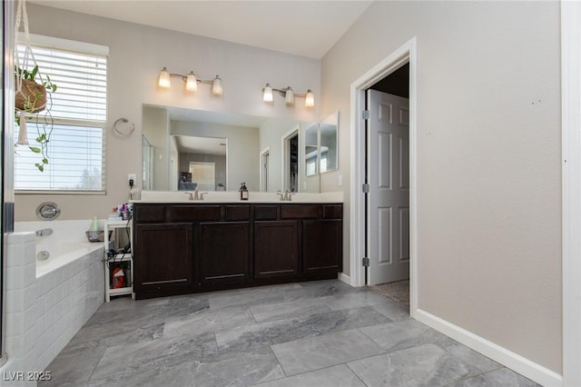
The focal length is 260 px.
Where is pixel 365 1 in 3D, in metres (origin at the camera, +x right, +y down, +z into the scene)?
(0.70, -1.78, 2.43)

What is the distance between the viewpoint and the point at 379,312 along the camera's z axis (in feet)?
6.66

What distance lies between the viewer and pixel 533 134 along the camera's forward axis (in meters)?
1.28

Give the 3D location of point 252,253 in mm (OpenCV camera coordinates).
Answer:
(-372, 596, 2582)

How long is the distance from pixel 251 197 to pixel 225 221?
63 cm

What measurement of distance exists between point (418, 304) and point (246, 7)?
299 centimetres

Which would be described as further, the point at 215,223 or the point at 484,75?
the point at 215,223

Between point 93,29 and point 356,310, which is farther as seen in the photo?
point 93,29

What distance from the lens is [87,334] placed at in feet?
5.50

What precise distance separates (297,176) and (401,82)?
177 cm

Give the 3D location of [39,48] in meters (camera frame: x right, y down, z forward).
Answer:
(-2.39, -1.38, 2.50)

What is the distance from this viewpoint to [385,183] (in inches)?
112

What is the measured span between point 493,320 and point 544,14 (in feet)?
5.13

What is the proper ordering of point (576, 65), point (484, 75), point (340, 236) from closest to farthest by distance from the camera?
point (576, 65), point (484, 75), point (340, 236)

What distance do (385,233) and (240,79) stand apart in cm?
244

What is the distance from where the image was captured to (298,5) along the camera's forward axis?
249 cm

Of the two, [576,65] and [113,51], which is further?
[113,51]

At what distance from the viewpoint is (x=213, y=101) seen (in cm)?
302

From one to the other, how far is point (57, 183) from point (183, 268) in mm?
1496

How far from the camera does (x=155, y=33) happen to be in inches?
111

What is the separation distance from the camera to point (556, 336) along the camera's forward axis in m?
1.19

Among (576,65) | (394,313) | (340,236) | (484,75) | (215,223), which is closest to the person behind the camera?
(576,65)

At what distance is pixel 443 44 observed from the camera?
1.76m
